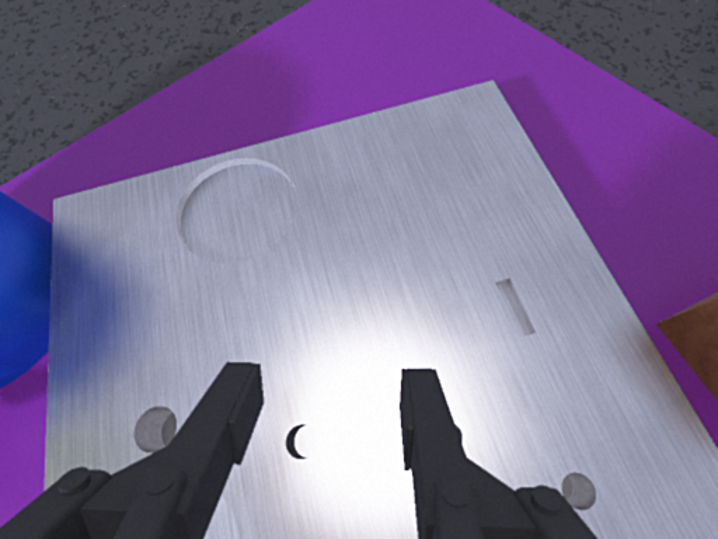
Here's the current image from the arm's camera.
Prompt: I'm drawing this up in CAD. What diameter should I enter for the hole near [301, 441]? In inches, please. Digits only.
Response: 0.4

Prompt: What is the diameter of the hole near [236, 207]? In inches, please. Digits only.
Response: 2.0

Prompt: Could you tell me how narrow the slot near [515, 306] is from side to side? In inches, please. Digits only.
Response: 0.2

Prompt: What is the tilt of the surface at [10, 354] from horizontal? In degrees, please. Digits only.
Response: 90

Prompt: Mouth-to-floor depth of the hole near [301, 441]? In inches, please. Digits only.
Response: 0.6

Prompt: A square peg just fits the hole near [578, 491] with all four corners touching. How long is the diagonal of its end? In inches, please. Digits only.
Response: 0.4

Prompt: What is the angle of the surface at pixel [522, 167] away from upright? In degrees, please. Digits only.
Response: 90

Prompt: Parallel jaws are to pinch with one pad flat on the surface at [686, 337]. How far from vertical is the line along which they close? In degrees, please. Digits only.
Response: 90

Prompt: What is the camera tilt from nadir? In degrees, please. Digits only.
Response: 23

